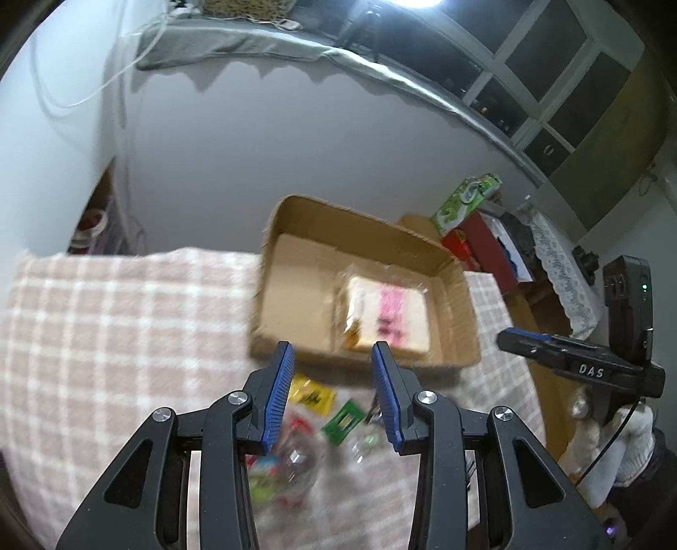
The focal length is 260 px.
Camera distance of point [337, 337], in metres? 0.266 metres
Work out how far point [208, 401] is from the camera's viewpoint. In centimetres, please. 19.4 centimetres
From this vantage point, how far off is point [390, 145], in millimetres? 654 millimetres
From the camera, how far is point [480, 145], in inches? 26.8 inches
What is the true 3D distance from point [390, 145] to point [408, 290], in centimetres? 53.4 centimetres
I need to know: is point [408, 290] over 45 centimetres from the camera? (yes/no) no
